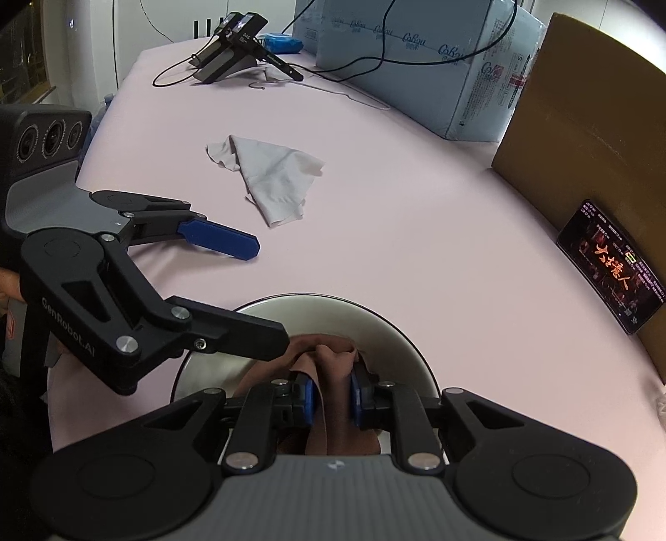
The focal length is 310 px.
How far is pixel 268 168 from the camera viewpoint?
300mm

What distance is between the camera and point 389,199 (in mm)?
309

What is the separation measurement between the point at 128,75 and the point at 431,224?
987 millimetres

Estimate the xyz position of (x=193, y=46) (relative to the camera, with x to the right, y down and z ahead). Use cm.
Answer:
(-57.1, -101.4, 85.6)

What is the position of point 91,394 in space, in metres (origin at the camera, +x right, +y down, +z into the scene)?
(-0.158, 0.064, 0.149)

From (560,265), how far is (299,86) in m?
0.562

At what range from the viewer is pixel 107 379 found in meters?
0.079

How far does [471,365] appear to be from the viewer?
206mm

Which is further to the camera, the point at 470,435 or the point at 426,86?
the point at 426,86

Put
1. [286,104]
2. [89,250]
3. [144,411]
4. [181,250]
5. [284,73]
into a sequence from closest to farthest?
[89,250]
[144,411]
[181,250]
[286,104]
[284,73]

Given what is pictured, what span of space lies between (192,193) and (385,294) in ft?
0.682

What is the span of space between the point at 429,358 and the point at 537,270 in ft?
0.618

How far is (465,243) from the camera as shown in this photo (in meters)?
0.286

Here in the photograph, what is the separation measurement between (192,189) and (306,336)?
0.223m

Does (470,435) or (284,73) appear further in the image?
(284,73)

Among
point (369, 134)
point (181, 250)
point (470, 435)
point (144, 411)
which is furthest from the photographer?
point (369, 134)

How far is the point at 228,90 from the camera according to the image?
18.94 inches

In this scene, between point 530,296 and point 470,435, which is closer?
point 470,435

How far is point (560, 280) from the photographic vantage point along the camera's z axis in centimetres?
28.3

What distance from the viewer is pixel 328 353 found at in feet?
0.434

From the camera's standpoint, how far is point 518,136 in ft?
1.137

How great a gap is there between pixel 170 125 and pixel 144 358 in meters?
0.439

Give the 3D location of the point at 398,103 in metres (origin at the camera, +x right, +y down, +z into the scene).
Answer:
(0.122, -0.360, 0.493)
